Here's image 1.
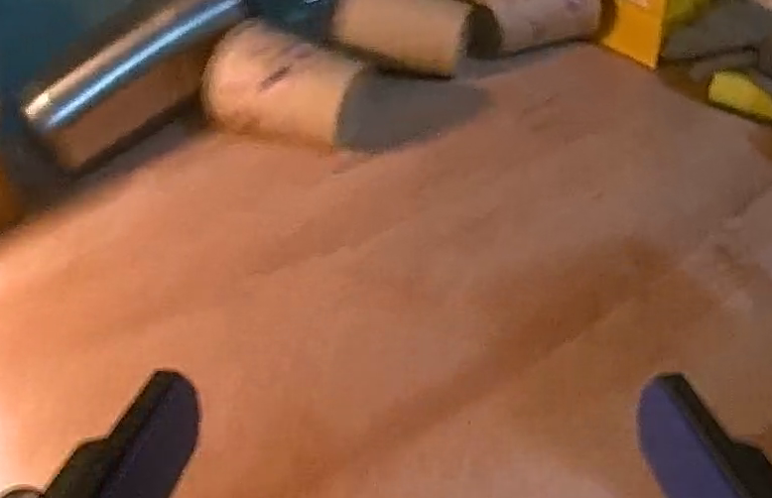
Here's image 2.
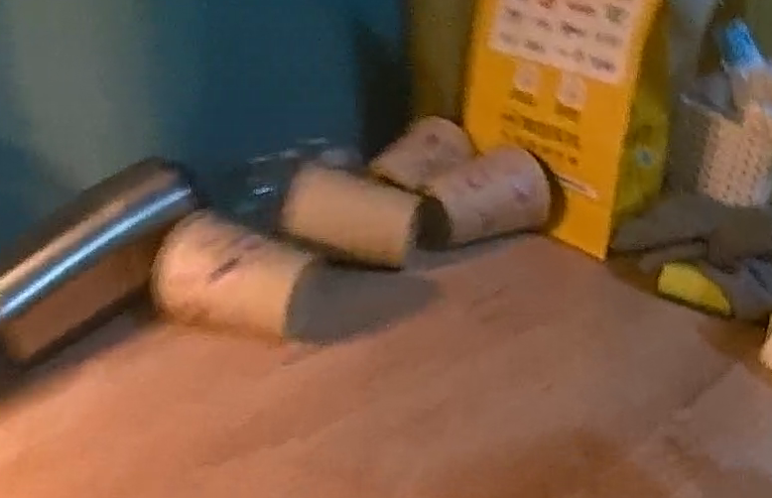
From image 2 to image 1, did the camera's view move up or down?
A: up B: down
B

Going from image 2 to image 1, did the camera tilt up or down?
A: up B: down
B

